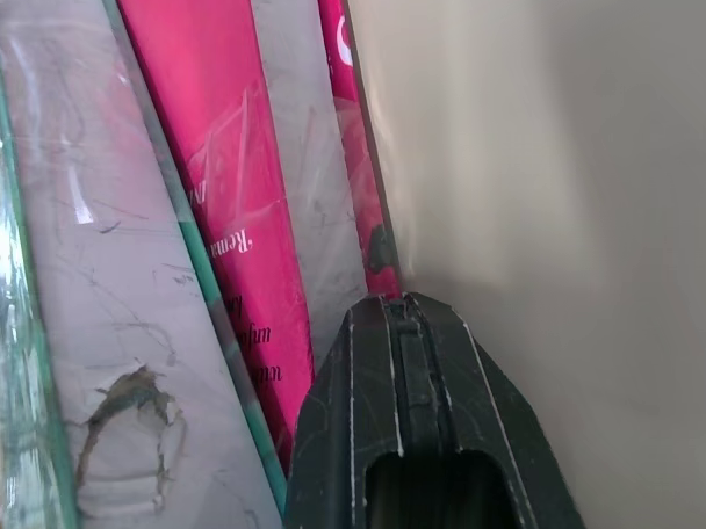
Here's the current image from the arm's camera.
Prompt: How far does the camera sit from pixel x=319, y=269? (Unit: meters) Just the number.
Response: 0.090

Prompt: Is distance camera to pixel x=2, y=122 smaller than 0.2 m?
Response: Yes.

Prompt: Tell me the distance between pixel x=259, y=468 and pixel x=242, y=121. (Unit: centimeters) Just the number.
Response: 6.7

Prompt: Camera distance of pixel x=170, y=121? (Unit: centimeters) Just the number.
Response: 10.8

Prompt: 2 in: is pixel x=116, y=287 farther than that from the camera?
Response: Yes.

